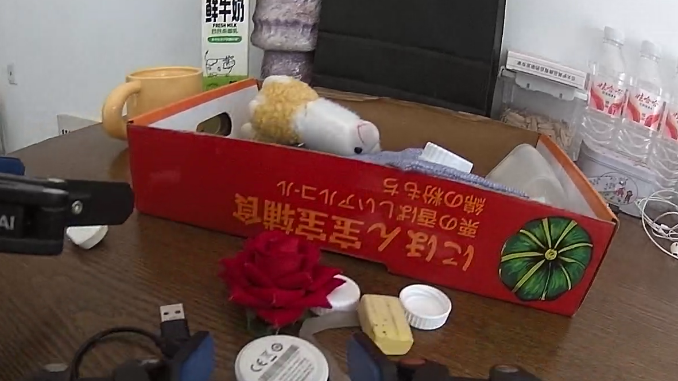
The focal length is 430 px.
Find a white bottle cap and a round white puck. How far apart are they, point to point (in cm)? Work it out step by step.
White bottle cap: pixel (425, 307), depth ≈ 22.1 cm
Round white puck: pixel (282, 374), depth ≈ 17.5 cm
Difference in the image plane ≈ 8.0 cm
Depth difference = 22.1 - 17.5 = 4.6 cm
Distance = √(difference in the image plane² + depth difference²) = √(8.0² + 4.6²) = 9.2 cm
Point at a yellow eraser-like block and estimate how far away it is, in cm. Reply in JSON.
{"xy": [385, 324], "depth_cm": 20.2}
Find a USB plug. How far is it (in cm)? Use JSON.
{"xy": [174, 315], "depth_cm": 20.8}
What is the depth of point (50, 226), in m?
0.126
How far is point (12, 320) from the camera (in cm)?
19.9
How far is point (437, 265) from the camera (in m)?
0.247
